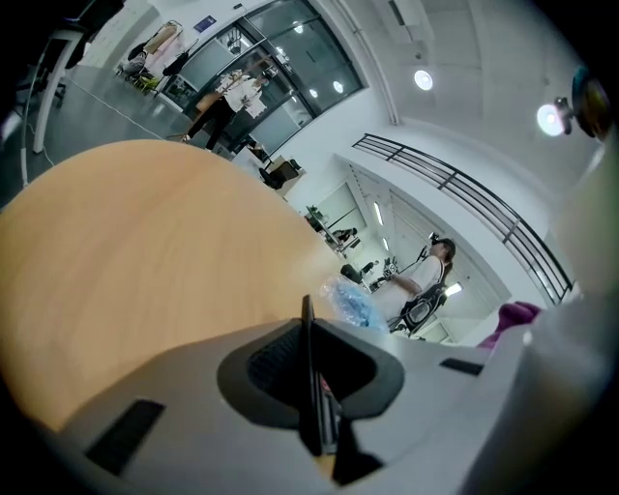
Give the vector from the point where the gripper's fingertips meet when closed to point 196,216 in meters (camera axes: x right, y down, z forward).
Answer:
(-0.138, -0.090, 0.036)

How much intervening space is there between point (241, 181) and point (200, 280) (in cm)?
32.8

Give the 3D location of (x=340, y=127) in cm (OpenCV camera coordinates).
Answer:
(98.9, -353.5, 351.6)

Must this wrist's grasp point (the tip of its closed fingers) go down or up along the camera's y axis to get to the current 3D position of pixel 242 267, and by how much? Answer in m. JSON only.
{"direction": "up", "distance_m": 0.030}

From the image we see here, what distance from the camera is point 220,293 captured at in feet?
0.38

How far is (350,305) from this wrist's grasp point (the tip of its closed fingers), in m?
0.24

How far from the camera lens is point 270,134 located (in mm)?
3362

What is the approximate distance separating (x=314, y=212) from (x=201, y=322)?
2295 mm

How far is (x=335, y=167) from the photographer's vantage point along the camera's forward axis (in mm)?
4348

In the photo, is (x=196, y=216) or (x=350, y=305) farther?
(x=350, y=305)

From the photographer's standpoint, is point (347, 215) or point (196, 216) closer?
point (196, 216)

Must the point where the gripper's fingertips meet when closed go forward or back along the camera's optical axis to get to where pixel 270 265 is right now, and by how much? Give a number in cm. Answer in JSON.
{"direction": "forward", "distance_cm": 10.2}

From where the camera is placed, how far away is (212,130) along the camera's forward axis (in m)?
2.66

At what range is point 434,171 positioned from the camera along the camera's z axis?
7.502ft

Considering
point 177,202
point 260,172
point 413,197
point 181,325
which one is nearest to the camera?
point 181,325

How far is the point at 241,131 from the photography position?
3.00 meters

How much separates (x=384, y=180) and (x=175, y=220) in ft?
11.42

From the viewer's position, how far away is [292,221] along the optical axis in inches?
20.09

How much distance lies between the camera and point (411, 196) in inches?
88.94

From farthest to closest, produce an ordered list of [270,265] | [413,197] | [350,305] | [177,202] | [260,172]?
1. [260,172]
2. [413,197]
3. [350,305]
4. [270,265]
5. [177,202]

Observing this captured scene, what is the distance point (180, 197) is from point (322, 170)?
15.870 feet

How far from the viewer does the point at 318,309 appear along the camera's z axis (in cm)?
23.6

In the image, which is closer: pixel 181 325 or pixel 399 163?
pixel 181 325

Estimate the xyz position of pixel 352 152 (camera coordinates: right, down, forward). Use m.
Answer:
(1.272, -2.674, 3.581)

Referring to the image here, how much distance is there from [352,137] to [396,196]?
2.38 metres

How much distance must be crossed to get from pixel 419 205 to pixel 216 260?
3.07 meters

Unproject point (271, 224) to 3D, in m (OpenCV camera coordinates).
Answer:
(-0.082, -0.051, 0.324)
